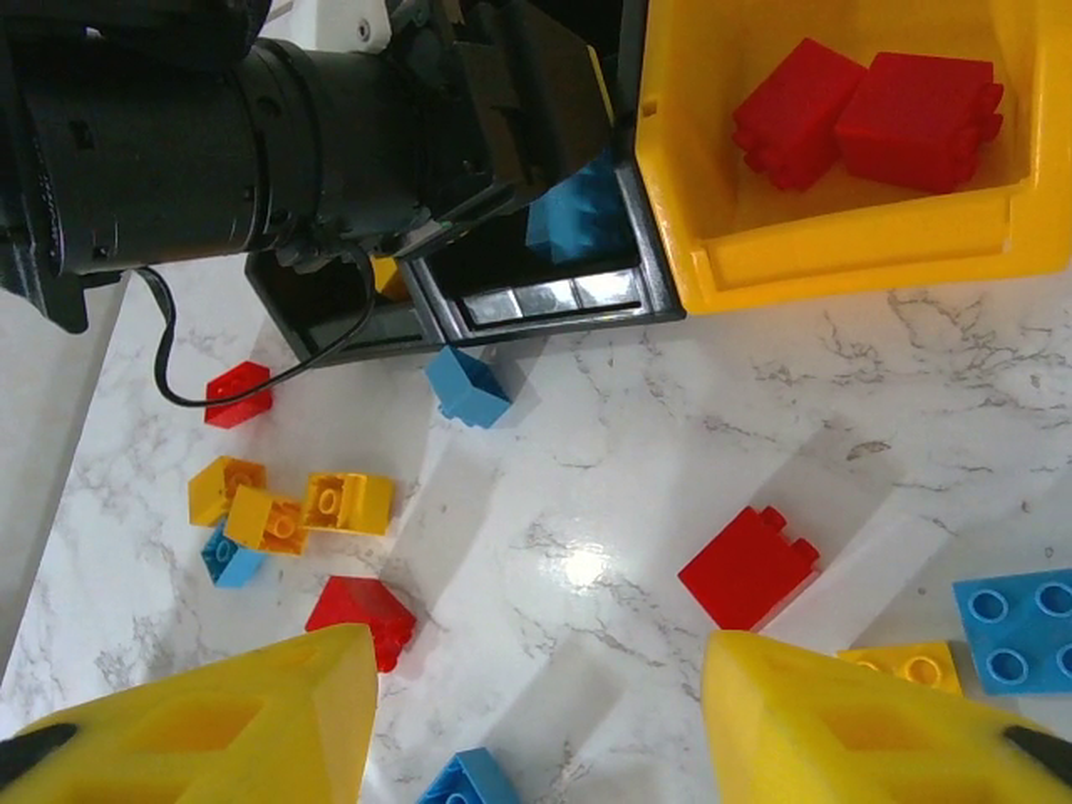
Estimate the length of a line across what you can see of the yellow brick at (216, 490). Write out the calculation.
Physical size ≈ 4.9 cm
Edges: (189, 512), (252, 462)
Size in pixels = sqrt((252 - 189)^2 + (512 - 462)^2) = 80 px
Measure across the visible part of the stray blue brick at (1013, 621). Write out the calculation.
Physical size ≈ 3.1 cm
Edges: (1012, 577), (1016, 694)
Size in pixels = sqrt((1016 - 1012)^2 + (694 - 577)^2) = 117 px
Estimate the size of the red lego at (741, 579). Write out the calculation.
Physical size ≈ 3.8 cm
Edges: (708, 612), (785, 537)
Size in pixels = sqrt((785 - 708)^2 + (612 - 537)^2) = 107 px
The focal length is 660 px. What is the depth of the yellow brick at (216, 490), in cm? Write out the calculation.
Distance from the camera = focal length * physical size / size in pixels = 660 * 4.9 / 80 = 40.4 cm
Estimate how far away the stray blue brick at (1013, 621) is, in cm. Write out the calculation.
Distance from the camera = focal length * physical size / size in pixels = 660 * 3.1 / 117 = 17.5 cm
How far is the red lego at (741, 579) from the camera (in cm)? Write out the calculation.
Distance from the camera = focal length * physical size / size in pixels = 660 * 3.8 / 107 = 23.4 cm
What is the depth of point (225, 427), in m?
0.471
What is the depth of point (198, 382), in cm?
52.5
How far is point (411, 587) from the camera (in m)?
0.341
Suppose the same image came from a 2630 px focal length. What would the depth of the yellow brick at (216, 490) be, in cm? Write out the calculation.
Distance from the camera = focal length * physical size / size in pixels = 2630 * 4.9 / 80 = 161.1 cm
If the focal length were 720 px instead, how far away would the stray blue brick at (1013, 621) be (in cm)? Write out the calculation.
Distance from the camera = focal length * physical size / size in pixels = 720 * 3.1 / 117 = 19.1 cm
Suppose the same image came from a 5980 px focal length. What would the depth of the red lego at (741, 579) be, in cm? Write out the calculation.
Distance from the camera = focal length * physical size / size in pixels = 5980 * 3.8 / 107 = 212.4 cm
